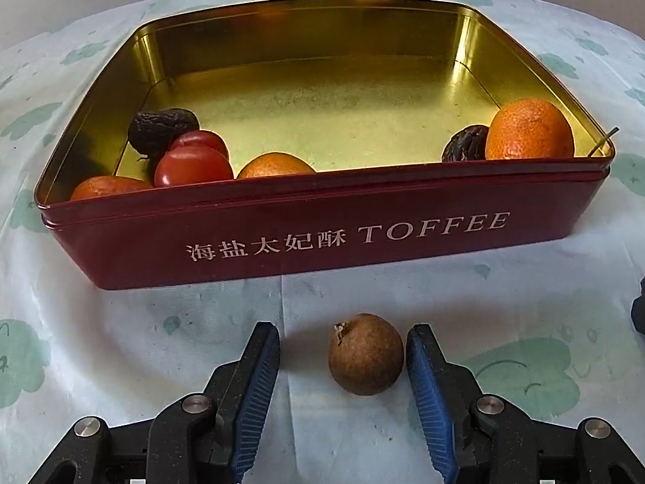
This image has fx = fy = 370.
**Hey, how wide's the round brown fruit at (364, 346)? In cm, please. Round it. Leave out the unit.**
2

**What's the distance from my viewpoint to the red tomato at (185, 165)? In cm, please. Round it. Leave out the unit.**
13

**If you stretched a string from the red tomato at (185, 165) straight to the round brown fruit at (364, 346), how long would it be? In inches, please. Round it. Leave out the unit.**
4

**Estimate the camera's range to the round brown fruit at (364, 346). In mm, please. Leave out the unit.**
108

